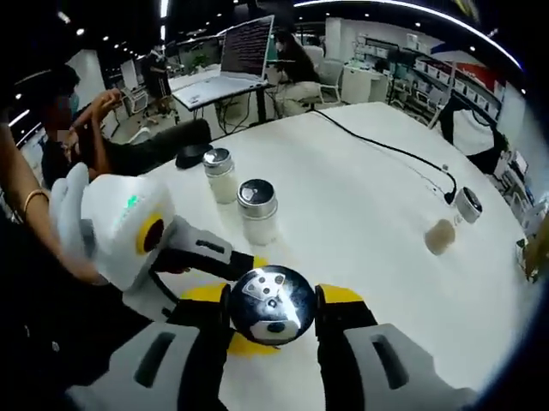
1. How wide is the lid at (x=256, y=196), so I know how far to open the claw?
1.7 inches.
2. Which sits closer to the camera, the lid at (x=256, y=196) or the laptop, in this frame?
The lid.
